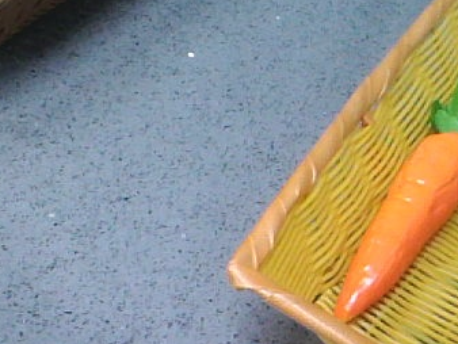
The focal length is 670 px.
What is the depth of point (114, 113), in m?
0.456
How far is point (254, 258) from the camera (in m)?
0.303
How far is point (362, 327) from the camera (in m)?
0.351
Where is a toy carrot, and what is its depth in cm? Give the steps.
Pixel: (430, 186)
Edge pixels: (401, 169), (457, 207)
Apparent span = √((457 - 401)² + (207 - 169)²) = 68 px
Real span ≈ 3.7 cm
Depth = focal length · real span / apparent span = 670 · 3.7 / 68 = 36.5 cm
